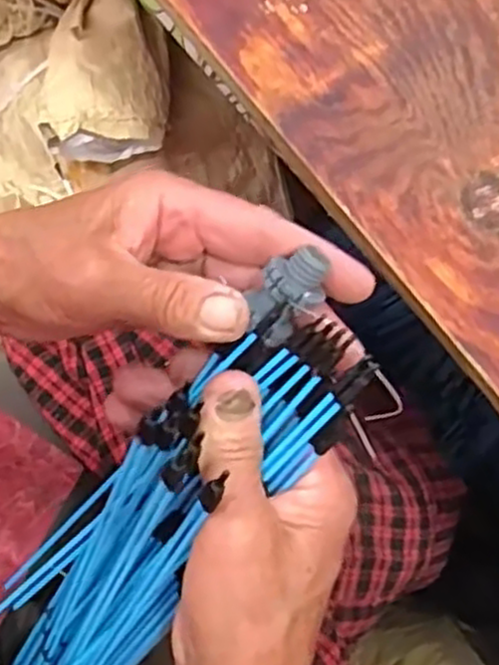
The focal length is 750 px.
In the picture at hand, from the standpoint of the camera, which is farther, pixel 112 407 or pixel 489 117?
pixel 489 117

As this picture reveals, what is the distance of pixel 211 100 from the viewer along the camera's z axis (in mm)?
700

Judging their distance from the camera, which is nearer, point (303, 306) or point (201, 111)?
point (303, 306)

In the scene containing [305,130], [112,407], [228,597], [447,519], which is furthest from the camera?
[447,519]

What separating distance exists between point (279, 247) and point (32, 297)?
92 mm

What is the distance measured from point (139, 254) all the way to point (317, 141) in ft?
0.412

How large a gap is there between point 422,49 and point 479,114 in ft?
0.148

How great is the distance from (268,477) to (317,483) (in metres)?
0.018

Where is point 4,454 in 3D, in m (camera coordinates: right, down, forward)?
(-0.160, 0.079, 0.486)

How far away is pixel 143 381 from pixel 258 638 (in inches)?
4.10

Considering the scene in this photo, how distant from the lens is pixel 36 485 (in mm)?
492

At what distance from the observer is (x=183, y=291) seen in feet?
0.894

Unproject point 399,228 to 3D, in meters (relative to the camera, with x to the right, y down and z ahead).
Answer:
(0.069, -0.048, 0.349)

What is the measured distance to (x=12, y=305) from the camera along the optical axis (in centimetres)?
27.3

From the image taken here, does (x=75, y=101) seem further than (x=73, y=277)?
Yes

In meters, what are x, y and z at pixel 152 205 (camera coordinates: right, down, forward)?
(-0.036, -0.047, 0.277)

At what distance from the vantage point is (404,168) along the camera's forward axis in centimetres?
35.9

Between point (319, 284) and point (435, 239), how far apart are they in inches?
4.00

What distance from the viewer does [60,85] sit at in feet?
2.139

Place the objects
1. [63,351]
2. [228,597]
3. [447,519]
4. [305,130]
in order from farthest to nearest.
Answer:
[447,519] > [63,351] > [305,130] > [228,597]

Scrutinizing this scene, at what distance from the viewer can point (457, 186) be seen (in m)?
0.357

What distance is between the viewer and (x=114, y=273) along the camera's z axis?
0.856ft

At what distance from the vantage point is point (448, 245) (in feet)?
1.140
